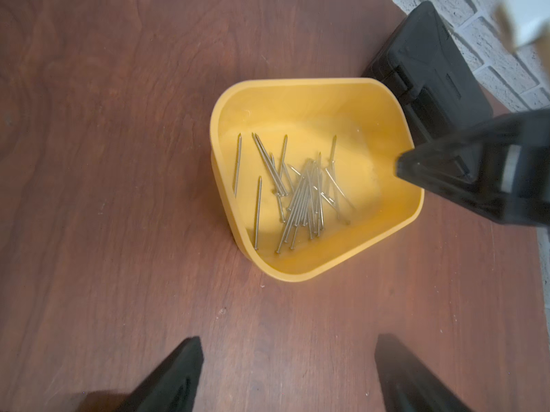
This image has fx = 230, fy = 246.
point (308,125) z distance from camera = 29.4 cm
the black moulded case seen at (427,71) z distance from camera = 32.1 cm
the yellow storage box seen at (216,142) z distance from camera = 18.7 cm
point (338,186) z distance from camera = 29.7 cm
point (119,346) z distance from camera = 18.9 cm
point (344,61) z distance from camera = 34.7 cm
